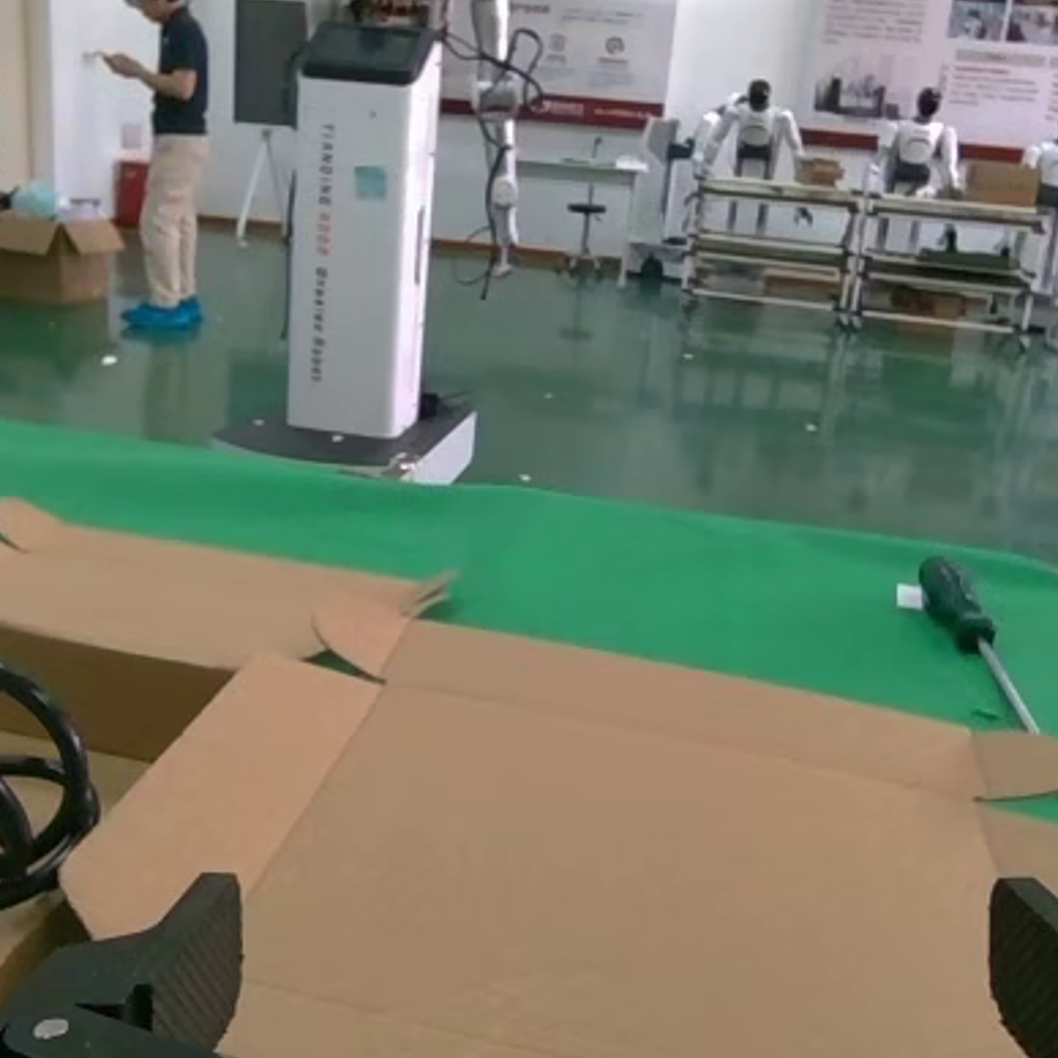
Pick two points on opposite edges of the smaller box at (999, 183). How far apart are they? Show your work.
Actual size ≈ 37.5 cm
Edge pixels: (968, 179), (1038, 188)
Size in pixels = √((1038 − 968)² + (188 − 179)²) = 71 px
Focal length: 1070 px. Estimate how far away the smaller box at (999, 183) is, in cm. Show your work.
Depth = focal length × actual size ÷ size in pixels = 1070 × 37.5 ÷ 71 = 565.1 cm
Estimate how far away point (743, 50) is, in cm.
638.4
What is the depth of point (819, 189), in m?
6.255
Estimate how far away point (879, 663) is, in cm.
60.7
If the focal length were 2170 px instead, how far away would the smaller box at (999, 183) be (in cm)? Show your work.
Depth = focal length × actual size ÷ size in pixels = 2170 × 37.5 ÷ 71 = 1146.1 cm
